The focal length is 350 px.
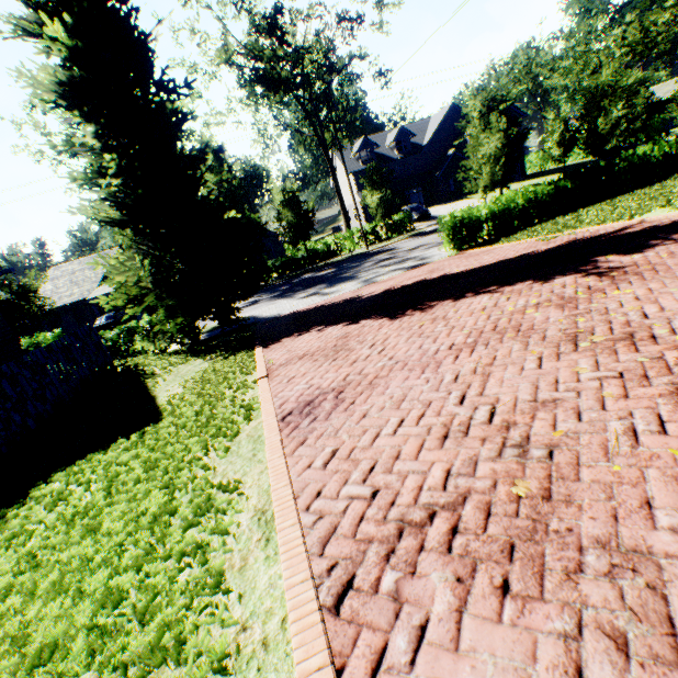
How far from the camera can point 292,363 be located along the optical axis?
6.79 meters

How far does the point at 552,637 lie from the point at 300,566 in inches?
55.7

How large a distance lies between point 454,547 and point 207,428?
146 inches

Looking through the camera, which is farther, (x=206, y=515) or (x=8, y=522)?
(x=8, y=522)

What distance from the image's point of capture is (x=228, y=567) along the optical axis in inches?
100

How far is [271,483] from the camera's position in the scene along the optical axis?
3.25m

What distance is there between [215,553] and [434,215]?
39.6m

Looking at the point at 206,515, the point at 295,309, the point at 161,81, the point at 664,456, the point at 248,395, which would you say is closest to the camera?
the point at 664,456

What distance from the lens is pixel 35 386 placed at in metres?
6.83

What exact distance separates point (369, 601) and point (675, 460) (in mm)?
2114

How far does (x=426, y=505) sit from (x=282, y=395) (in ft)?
10.3

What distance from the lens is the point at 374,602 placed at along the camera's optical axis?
200 cm

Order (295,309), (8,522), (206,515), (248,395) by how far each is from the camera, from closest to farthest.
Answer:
1. (206,515)
2. (8,522)
3. (248,395)
4. (295,309)

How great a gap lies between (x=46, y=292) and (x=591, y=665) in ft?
161

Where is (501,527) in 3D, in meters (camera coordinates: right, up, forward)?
(1.01, -1.16, 2.19)

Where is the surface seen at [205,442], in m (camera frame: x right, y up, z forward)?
(-1.68, -1.30, 4.41)

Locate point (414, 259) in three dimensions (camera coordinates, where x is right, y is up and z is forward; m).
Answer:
(4.04, 4.29, 18.92)

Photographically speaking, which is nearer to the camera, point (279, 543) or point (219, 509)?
point (279, 543)

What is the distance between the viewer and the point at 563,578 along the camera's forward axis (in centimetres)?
183

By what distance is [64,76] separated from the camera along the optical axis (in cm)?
950

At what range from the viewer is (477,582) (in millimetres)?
1937

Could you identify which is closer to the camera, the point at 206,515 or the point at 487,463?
the point at 487,463

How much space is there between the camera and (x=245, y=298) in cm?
1381
